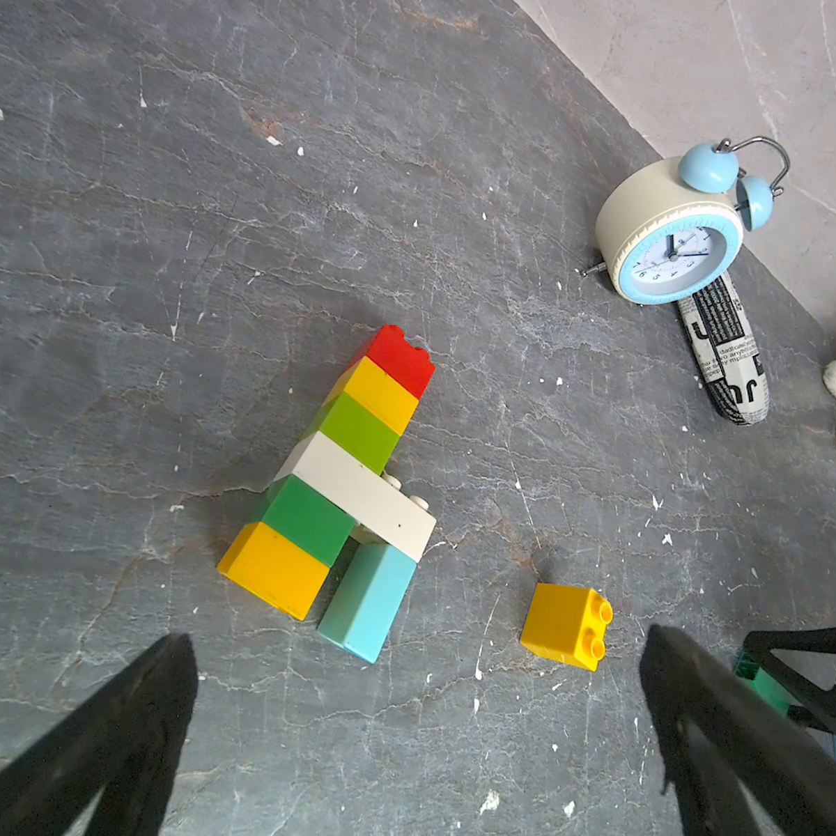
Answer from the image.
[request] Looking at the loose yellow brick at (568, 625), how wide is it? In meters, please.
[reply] I'd say 0.039m.
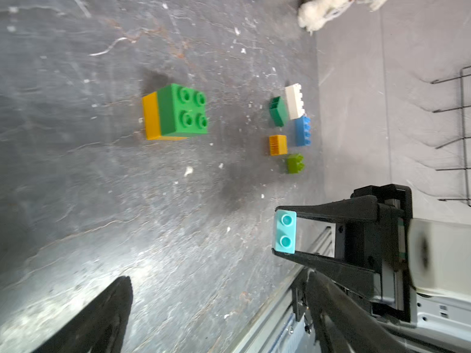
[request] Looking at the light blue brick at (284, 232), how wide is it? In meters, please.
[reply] I'd say 0.018m.
